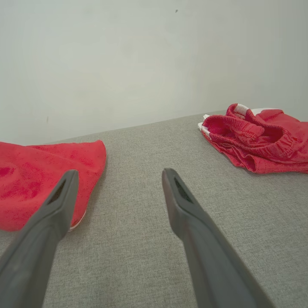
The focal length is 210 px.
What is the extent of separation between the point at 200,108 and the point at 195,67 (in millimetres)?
111

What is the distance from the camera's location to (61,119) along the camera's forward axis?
22.30 inches

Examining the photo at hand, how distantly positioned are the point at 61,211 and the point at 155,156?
237 mm

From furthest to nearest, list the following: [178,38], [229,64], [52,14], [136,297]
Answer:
[229,64] → [178,38] → [52,14] → [136,297]

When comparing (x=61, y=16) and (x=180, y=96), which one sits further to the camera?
(x=180, y=96)

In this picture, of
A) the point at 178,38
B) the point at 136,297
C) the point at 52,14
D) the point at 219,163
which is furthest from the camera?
the point at 178,38

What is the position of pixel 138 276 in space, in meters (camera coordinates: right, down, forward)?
(-0.012, 0.101, 0.162)

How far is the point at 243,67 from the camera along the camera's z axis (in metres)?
0.596

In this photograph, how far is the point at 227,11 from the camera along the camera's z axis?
1.747ft

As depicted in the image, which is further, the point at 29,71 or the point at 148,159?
the point at 29,71

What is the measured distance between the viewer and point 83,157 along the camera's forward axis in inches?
10.55

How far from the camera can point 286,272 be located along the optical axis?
163 millimetres

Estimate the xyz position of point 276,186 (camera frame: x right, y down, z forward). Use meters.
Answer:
(0.136, 0.037, 0.246)

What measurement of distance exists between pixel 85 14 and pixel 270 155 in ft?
1.595

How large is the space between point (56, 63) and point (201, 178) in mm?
465

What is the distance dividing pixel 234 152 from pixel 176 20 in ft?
1.288

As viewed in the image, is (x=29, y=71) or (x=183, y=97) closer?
(x=29, y=71)

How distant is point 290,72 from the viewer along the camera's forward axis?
2.040 feet

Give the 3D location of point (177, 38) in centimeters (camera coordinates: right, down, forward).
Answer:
(5.5, -28.1, 53.7)

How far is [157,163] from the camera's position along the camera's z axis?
0.294m

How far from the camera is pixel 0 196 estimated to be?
0.645 ft

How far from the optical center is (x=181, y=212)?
0.086 metres

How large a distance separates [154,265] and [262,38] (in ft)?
2.021
